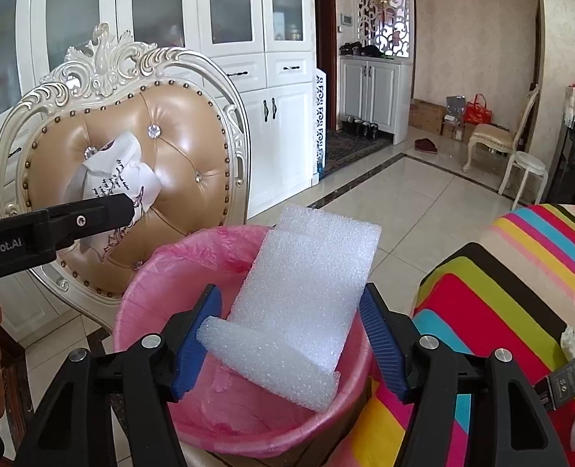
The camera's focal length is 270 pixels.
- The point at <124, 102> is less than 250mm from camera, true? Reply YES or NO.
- NO
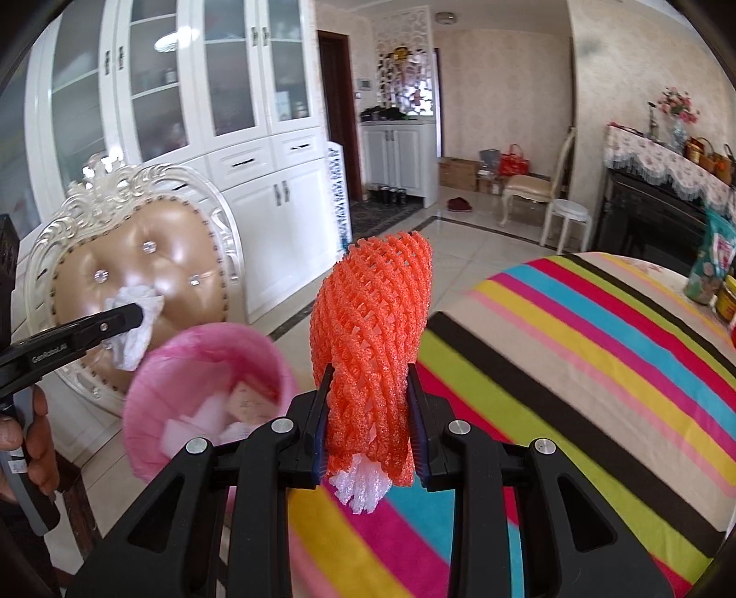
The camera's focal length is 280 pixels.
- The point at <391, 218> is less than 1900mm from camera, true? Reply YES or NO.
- NO
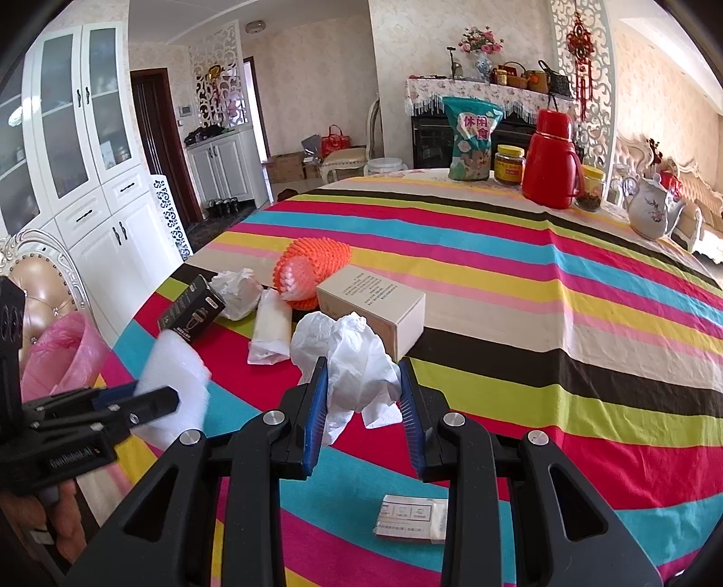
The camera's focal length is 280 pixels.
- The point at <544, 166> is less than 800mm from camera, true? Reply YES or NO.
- YES
